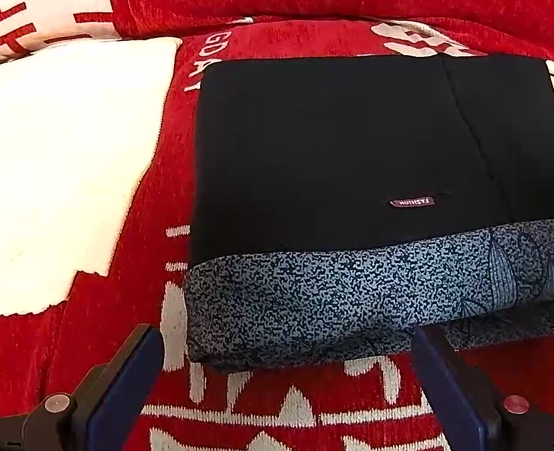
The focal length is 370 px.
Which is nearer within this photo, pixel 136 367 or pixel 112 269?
pixel 136 367

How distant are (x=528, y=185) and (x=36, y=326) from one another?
329 millimetres

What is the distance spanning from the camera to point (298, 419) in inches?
6.98

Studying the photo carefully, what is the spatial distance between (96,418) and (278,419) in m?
0.135

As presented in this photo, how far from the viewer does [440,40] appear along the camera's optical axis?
0.370m

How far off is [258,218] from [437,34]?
367 mm

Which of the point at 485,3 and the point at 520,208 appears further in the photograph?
the point at 485,3

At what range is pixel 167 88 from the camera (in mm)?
333

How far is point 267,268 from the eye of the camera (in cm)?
15.8

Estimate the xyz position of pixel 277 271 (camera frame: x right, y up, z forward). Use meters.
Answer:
(0.000, -0.020, 0.156)

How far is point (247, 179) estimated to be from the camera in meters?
0.192

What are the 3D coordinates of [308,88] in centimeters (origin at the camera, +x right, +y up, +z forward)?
(2.0, 9.0, 22.7)

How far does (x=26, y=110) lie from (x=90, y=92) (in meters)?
0.079

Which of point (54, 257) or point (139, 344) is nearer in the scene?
point (139, 344)

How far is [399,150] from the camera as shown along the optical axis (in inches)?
7.67

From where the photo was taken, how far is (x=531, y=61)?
224 mm

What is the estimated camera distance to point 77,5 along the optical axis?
13.87 inches

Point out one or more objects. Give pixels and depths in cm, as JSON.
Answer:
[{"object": "pants", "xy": [377, 163], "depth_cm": 19.1}, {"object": "red sofa seat", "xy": [296, 423], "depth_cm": 17.7}]
